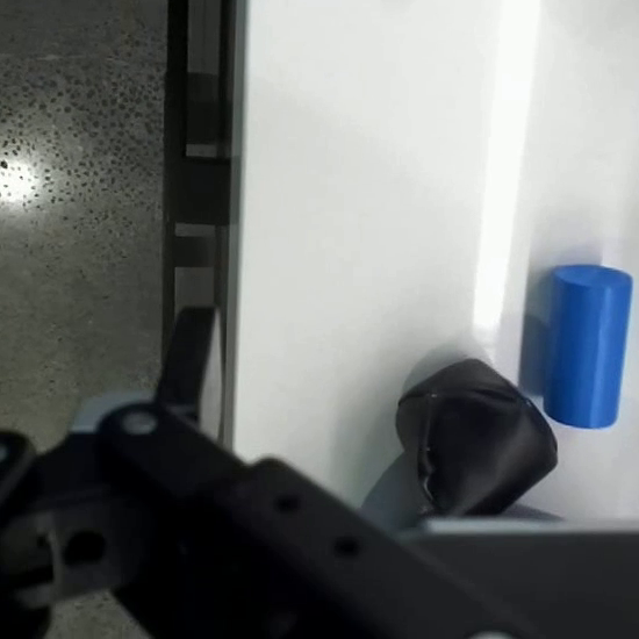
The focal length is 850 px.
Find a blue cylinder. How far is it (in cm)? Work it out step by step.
Pixel: (590, 350)
Opposite edges: (582, 428), (592, 265)
Size in the image = √((592 − 582)² + (428 − 265)²) = 163 px
Actual size ≈ 6.9 cm
Distance = focal length × actual size ÷ size in the image = 850 × 6.9 ÷ 163 = 36.0 cm
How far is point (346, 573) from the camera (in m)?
0.080
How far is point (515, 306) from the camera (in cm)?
36.2
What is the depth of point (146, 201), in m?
1.199
